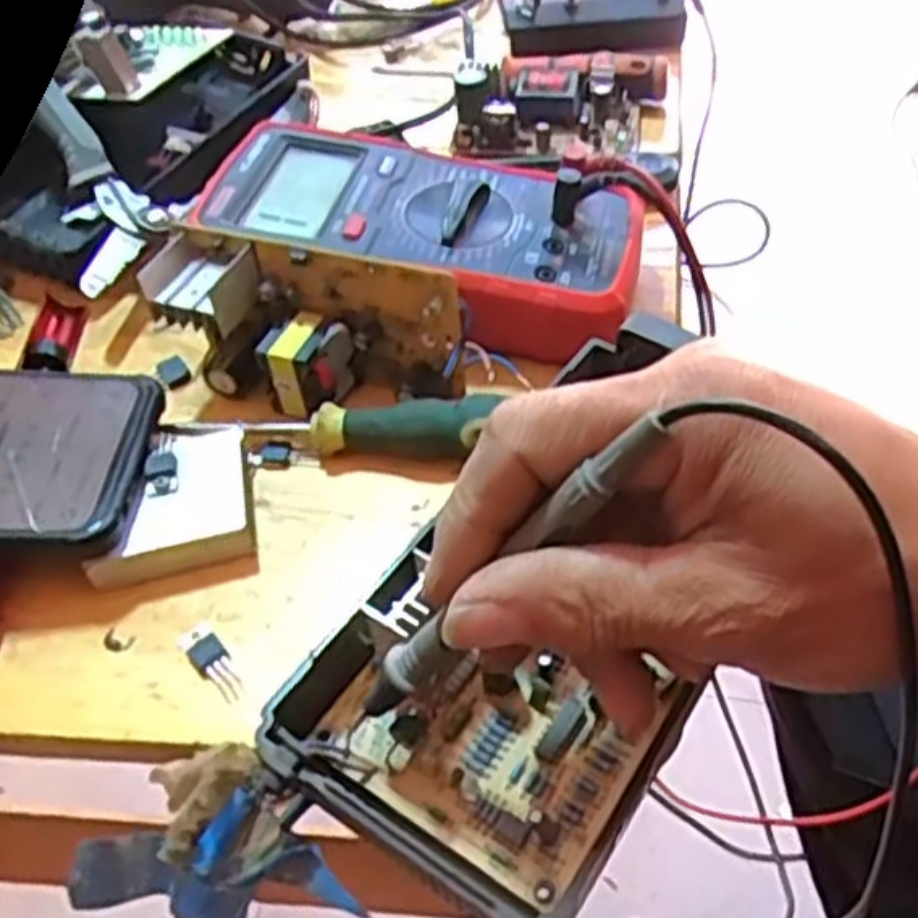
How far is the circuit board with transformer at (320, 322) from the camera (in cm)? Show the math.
Opposite edges: (136, 282), (463, 344)
Real size ~ 12.8 cm
Size in the image = sqrt((463 - 136)**2 + (344 - 282)**2) = 333 px
Focal length ~ 970 px
Depth = focal length * real size / size in the image = 970 * 12.8 / 333 = 37.3 cm
